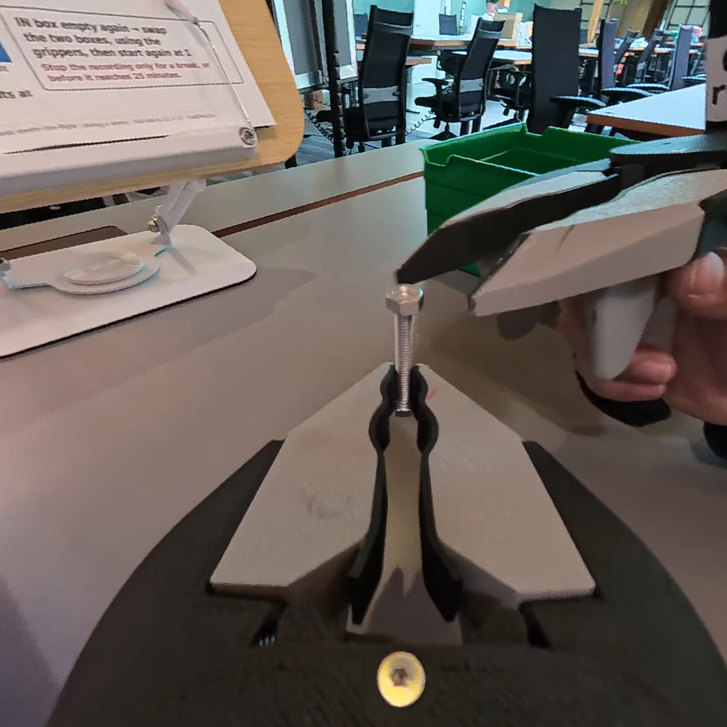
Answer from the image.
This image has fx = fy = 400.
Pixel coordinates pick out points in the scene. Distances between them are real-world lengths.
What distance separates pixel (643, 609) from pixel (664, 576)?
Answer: Between pixel (643, 609) and pixel (664, 576), the distance is 0.3 inches.
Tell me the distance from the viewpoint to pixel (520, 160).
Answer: The camera is separated from pixel (520, 160) by 19.6 inches.
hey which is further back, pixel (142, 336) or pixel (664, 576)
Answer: Of pixel (142, 336) and pixel (664, 576), the more distant from the viewpoint is pixel (142, 336).
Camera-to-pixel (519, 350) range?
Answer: The distance from the camera to pixel (519, 350) comes out to 12.0 inches.
